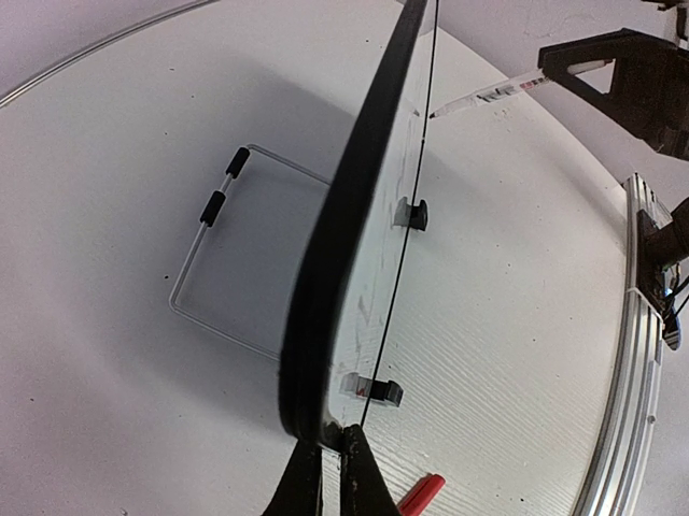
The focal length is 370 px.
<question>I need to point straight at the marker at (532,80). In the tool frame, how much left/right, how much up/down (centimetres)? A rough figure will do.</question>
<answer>It's 12 centimetres to the right and 10 centimetres up in the gripper's frame.</answer>
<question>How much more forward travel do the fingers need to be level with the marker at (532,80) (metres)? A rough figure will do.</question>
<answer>Roughly 0.15 metres ahead of the tips.</answer>
